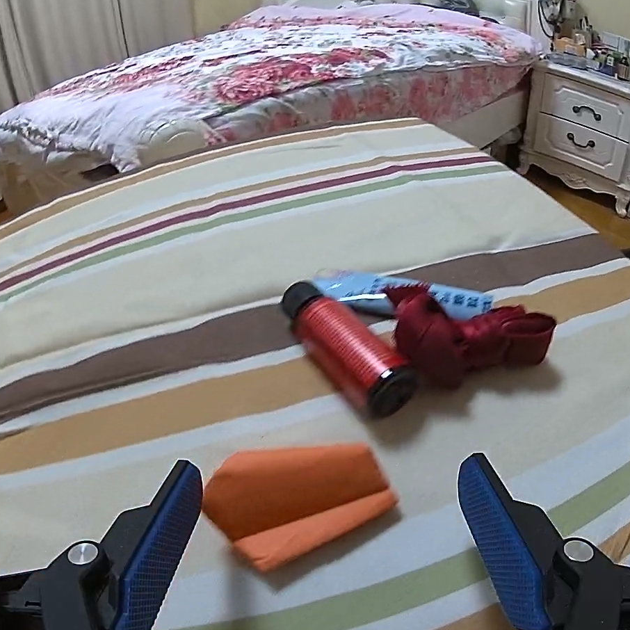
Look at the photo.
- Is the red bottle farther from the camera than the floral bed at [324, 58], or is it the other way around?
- The floral bed
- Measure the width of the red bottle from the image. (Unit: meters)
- About 0.024 m
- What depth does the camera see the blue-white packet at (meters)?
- About 0.203 m
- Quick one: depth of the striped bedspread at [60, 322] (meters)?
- About 0.214 m
